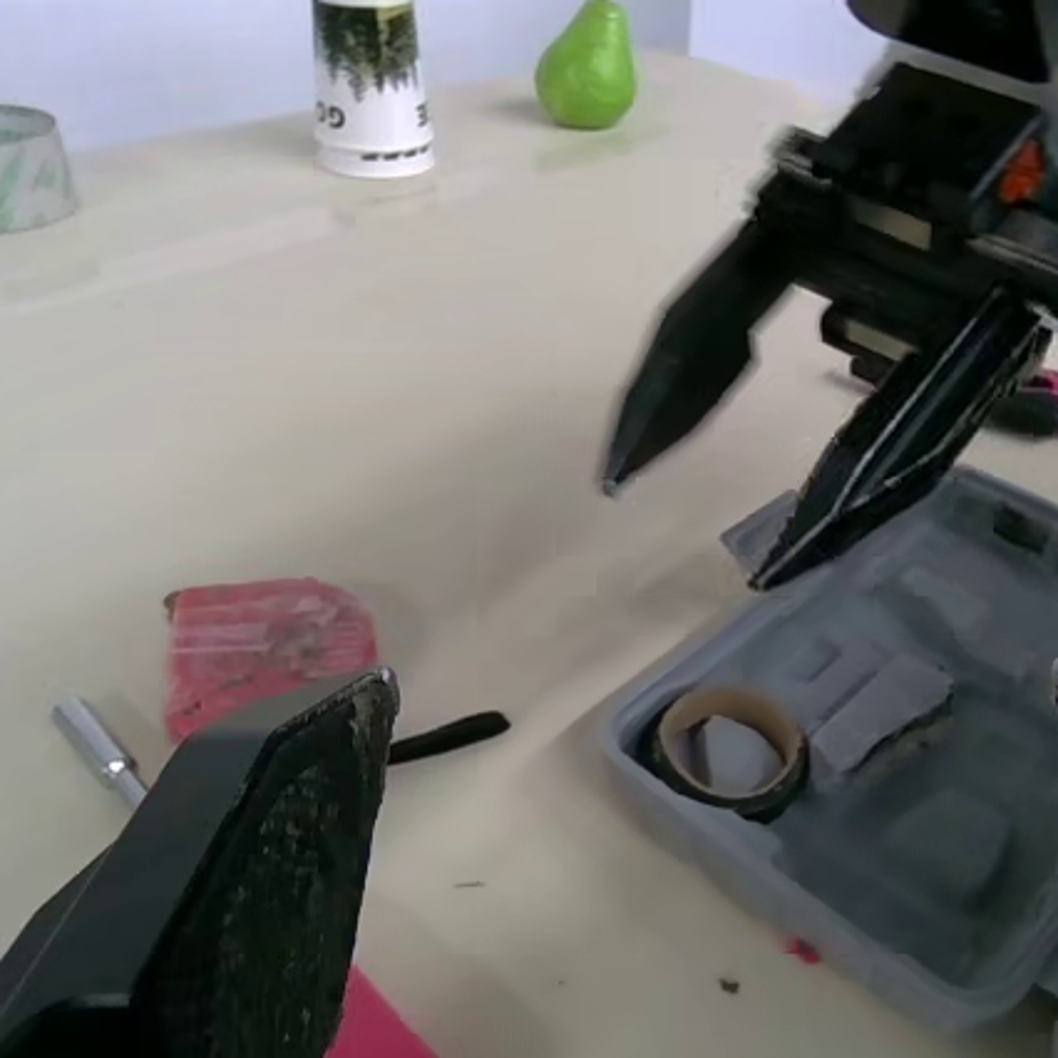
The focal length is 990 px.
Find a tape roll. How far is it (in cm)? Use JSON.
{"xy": [738, 706], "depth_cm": 25.2}
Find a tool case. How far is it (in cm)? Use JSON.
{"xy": [937, 863], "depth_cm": 22.6}
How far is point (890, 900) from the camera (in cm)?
21.8
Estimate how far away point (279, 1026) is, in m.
0.070
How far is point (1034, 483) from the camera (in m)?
0.385
